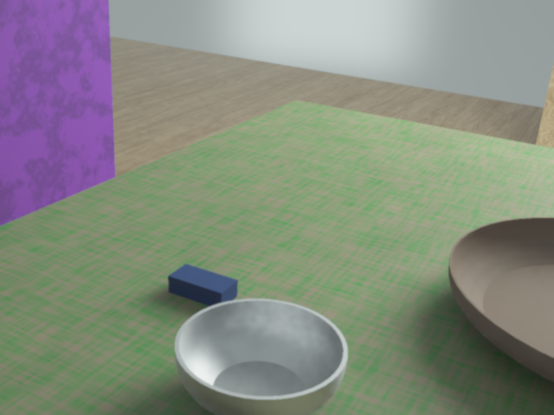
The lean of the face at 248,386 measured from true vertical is 90 deg.
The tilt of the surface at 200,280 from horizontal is 1 deg.
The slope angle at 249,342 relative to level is 42 deg.
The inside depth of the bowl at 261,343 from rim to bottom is 2.8 cm.
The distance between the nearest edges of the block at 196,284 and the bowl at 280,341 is 4.1 cm.
